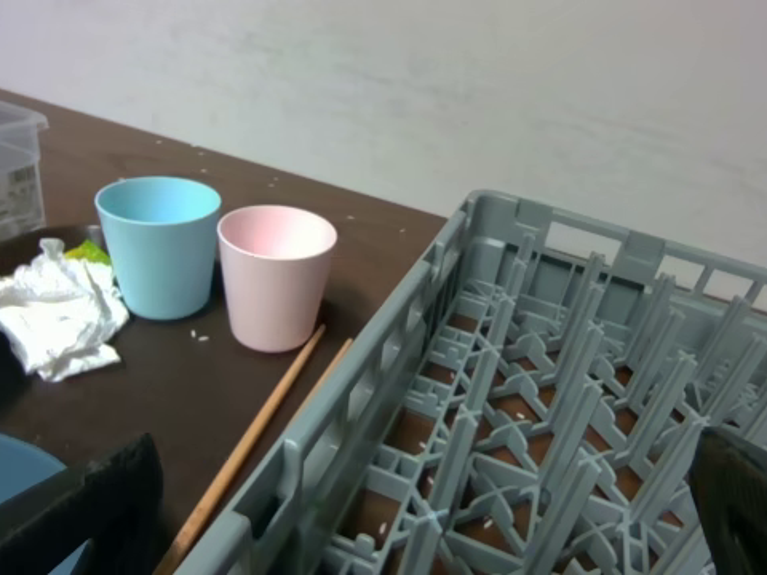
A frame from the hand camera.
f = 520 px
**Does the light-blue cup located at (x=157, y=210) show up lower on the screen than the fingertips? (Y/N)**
N

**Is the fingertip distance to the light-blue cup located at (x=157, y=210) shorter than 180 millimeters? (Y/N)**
N

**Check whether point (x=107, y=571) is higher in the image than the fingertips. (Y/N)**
N

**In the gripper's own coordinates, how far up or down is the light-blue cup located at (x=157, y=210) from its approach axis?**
34 millimeters down

